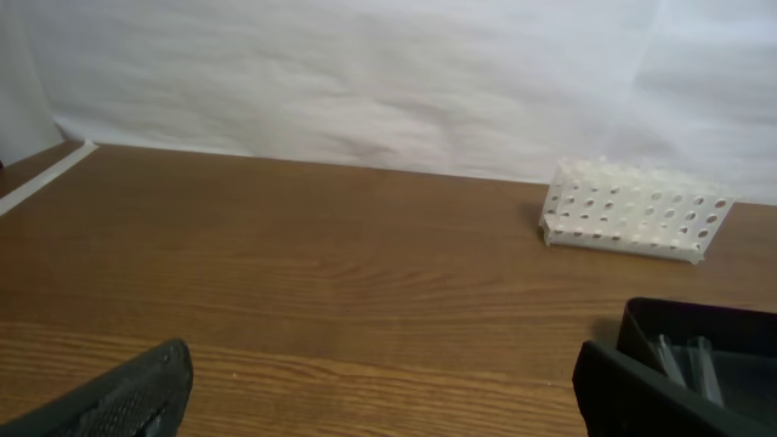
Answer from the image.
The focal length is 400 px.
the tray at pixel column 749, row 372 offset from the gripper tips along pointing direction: 17.7 centimetres.
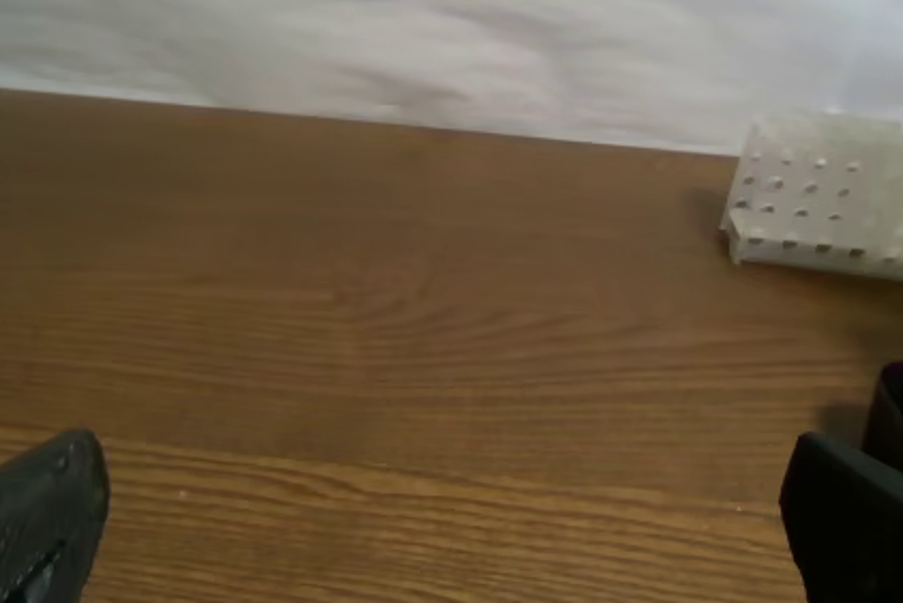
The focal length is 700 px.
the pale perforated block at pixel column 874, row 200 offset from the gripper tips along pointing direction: 34.8 centimetres.
